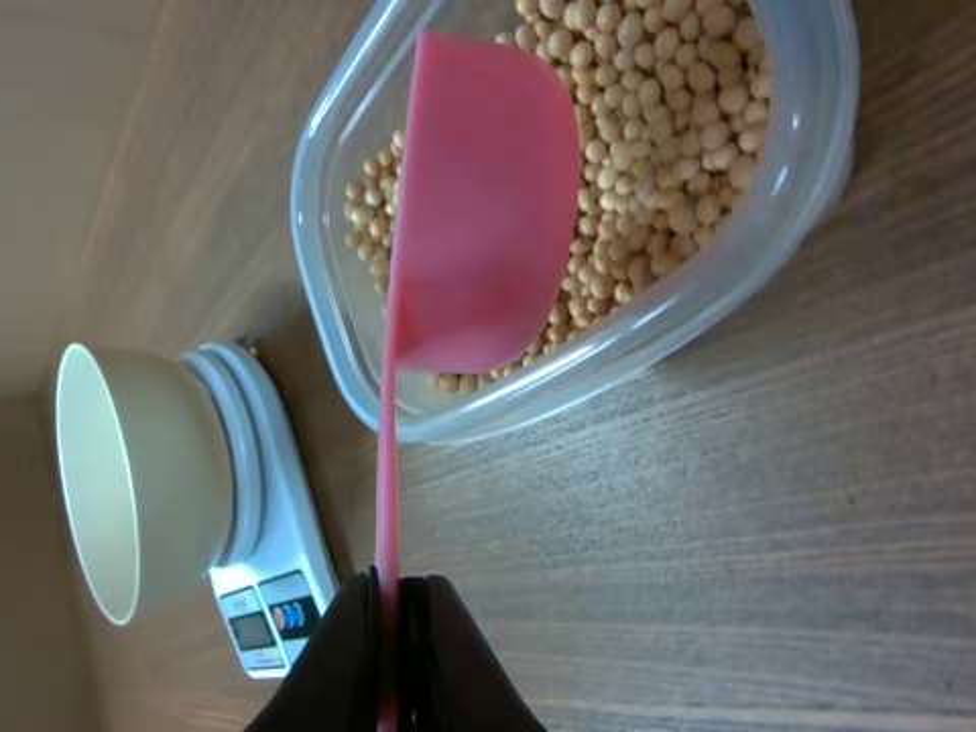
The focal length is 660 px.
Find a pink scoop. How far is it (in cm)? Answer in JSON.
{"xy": [491, 163], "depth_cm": 11.3}
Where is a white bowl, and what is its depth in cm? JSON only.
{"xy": [137, 425], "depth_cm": 33.6}
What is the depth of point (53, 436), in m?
1.03
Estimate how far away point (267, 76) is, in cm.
38.1
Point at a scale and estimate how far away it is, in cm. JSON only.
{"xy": [273, 580], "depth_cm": 39.6}
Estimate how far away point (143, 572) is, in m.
0.34
